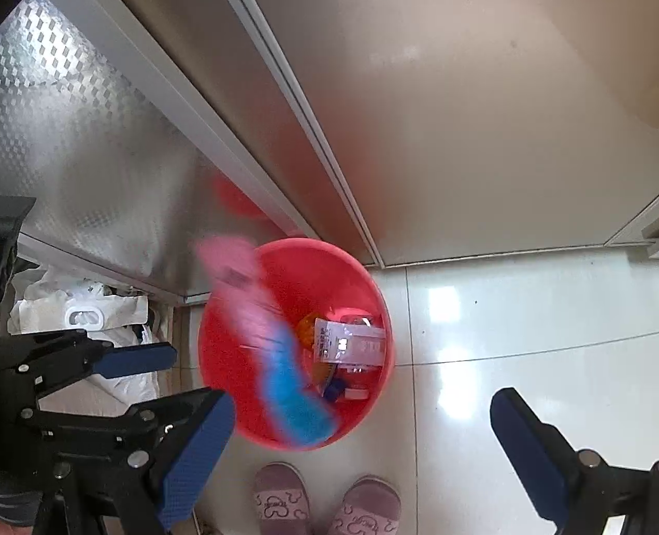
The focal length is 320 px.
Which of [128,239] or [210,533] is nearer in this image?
[128,239]

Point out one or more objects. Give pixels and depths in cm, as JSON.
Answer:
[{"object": "pale floor tiles", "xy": [542, 322], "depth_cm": 40.3}]

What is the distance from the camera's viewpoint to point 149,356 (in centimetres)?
16.3

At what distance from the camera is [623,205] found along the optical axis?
24.0 cm

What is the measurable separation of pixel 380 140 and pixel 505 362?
382mm

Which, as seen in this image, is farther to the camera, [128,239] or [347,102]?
[128,239]

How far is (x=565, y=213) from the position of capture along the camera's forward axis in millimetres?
280

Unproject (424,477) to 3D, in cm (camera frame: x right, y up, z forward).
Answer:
(13.8, -31.9, 38.6)

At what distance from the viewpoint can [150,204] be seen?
247 millimetres

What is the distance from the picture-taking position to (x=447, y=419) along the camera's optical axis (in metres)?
0.41

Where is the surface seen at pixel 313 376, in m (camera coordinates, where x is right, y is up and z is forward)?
(-0.024, -0.153, 0.426)

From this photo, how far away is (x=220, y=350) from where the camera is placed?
329 mm

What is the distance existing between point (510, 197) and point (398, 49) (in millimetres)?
200

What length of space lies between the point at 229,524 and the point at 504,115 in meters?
0.73

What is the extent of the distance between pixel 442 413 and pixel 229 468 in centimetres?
40.1

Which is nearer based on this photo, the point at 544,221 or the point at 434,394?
the point at 544,221

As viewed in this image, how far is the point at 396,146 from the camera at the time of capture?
0.20 meters

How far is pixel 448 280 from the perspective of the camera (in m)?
0.47
